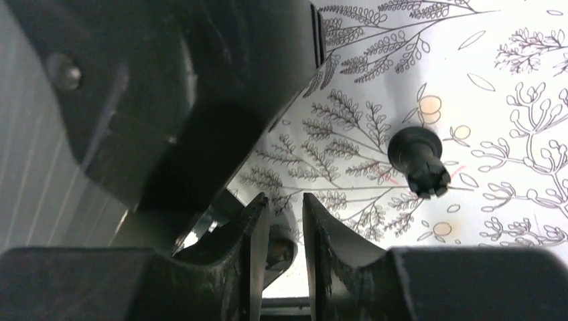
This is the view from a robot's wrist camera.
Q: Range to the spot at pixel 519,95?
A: 123 mm.
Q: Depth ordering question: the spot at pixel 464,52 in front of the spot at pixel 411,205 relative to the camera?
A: Yes.
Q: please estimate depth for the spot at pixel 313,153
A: 154 mm.
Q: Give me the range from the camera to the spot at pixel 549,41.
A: 114 mm.
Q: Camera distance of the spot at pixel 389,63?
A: 129 mm.
